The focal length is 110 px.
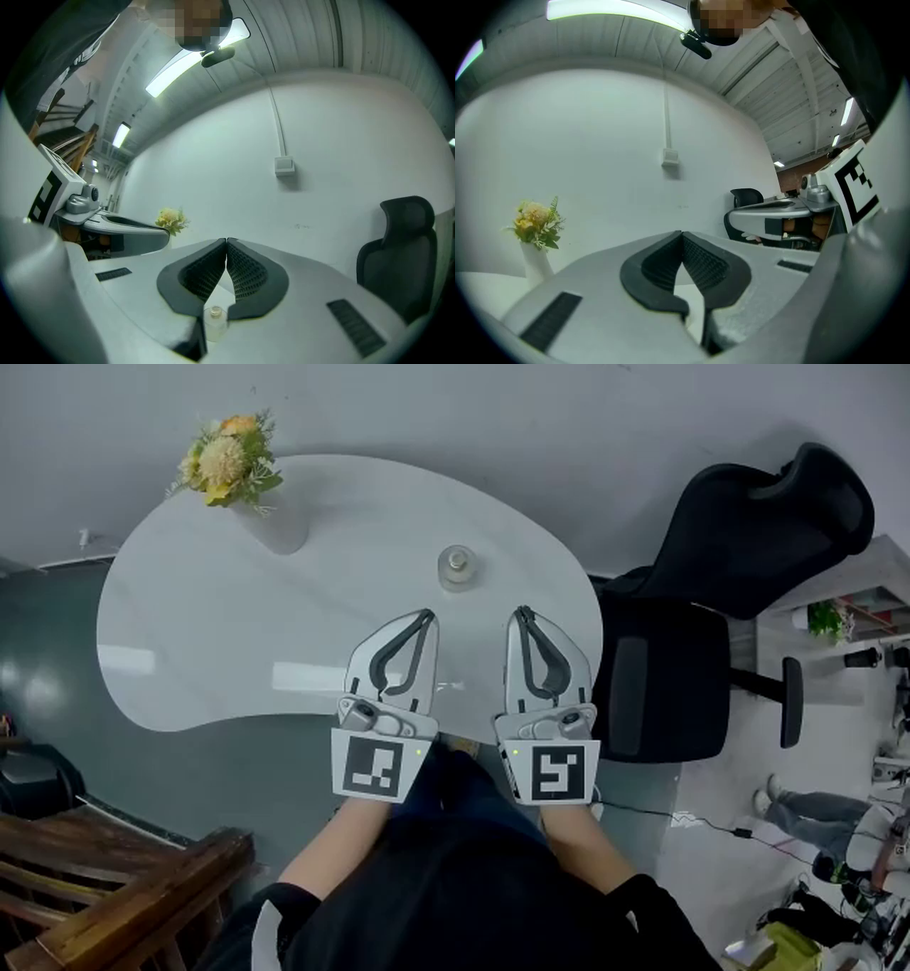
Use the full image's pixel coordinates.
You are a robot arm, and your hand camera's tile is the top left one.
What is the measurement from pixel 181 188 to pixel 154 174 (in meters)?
0.726

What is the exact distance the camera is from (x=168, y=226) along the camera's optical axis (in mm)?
414

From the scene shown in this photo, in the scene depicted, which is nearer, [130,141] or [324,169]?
[324,169]

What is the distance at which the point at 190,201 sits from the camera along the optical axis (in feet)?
2.308

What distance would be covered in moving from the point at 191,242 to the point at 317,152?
842mm

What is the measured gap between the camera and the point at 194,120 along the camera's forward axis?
1.249m

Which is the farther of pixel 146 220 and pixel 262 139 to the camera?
pixel 146 220

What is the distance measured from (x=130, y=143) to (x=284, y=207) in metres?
4.191

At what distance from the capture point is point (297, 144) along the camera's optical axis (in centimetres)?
48.5

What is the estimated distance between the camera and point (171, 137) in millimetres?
1412

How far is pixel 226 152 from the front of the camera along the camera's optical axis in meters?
0.711

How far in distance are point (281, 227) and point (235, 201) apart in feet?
0.830

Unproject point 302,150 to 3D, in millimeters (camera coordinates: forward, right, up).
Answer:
(461, 386, 152)

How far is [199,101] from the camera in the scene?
148.4 cm

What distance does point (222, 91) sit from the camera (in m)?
1.278

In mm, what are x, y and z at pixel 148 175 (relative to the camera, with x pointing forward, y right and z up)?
(1339, -1107, 75)

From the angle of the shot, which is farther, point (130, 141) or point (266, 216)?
point (130, 141)
